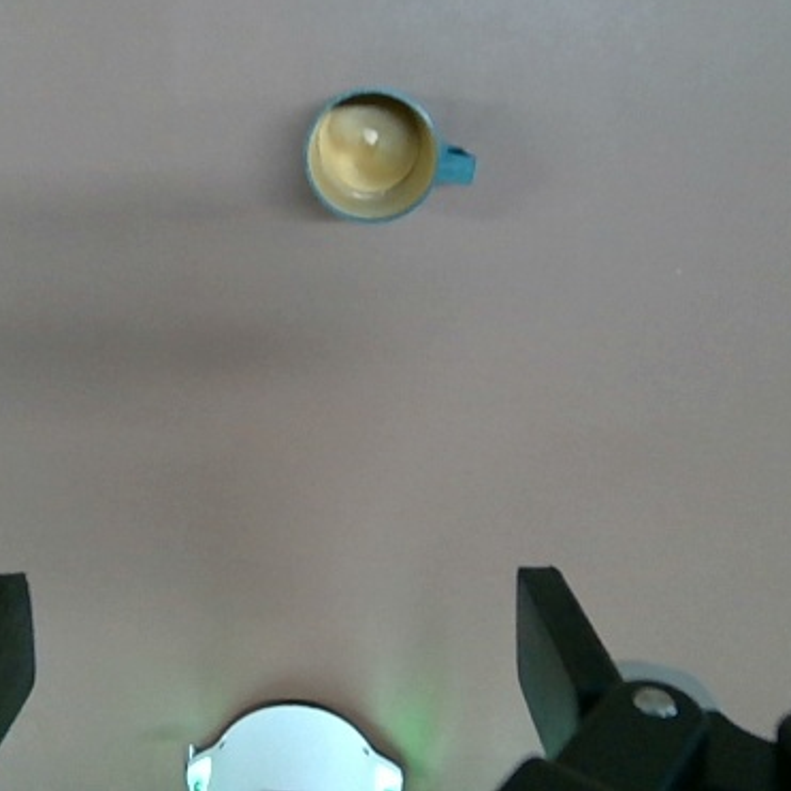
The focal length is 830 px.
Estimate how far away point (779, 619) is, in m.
0.667
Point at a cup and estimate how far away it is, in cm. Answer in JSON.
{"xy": [378, 154], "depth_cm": 58.7}
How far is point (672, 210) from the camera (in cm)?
58.9
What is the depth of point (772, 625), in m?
0.670
